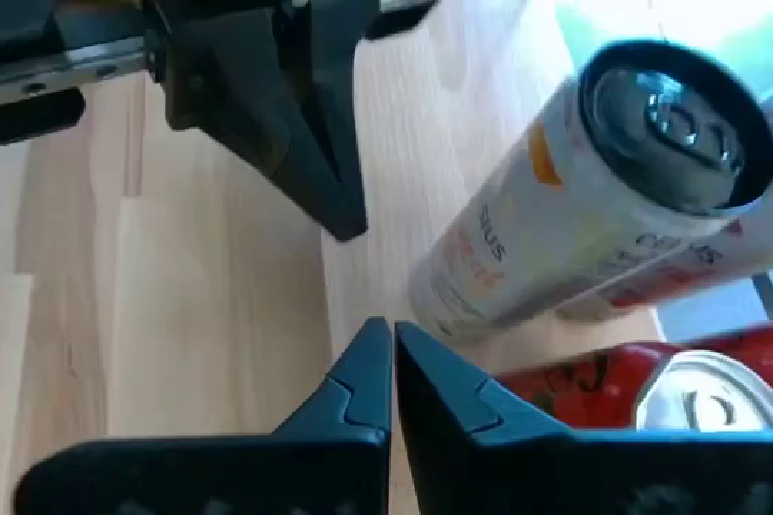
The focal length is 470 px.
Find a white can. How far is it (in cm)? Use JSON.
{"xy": [573, 219], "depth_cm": 13.8}
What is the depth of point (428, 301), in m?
0.235
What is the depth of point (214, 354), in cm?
26.8
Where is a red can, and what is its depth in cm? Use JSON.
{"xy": [640, 385], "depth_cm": 12.7}
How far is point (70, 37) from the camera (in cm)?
13.1
